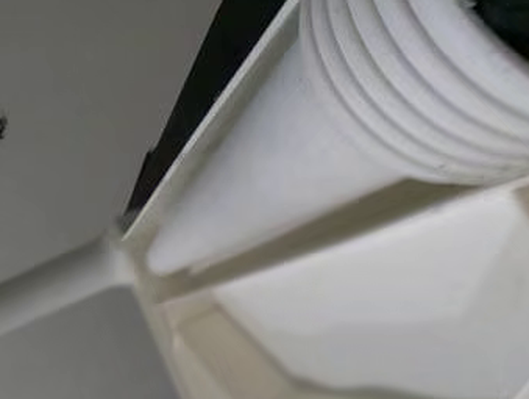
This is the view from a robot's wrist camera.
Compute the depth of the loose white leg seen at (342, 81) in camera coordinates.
About 7.6 cm.
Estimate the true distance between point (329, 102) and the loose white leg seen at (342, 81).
It's about 0.5 cm.
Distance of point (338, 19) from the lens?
Around 7.5 cm.
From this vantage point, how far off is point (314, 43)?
It's about 8.1 cm away.
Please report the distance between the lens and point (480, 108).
6.6 cm, roughly.
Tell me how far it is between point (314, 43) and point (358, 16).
Close to 1.1 cm.
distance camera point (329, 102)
The depth is 8.0 cm.
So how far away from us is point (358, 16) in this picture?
It's about 7.1 cm away.
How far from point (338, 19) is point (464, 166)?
That's roughly 2.3 cm.
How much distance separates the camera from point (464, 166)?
Close to 7.6 cm.
